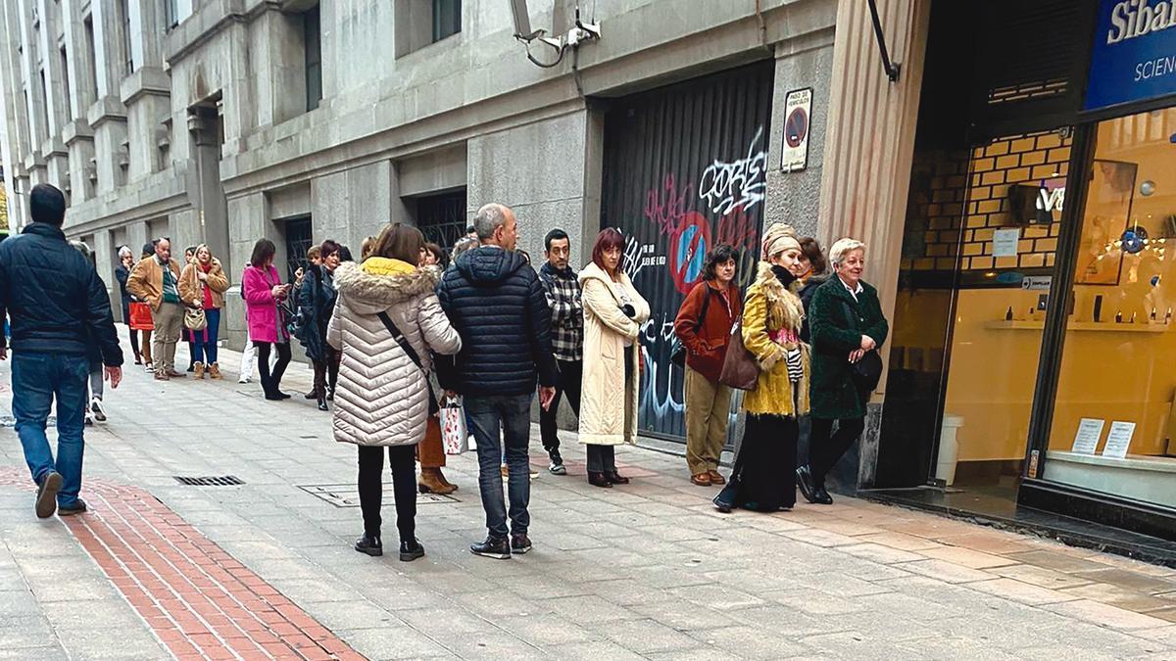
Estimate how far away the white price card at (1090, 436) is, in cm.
547.3
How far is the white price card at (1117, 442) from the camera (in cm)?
539.1
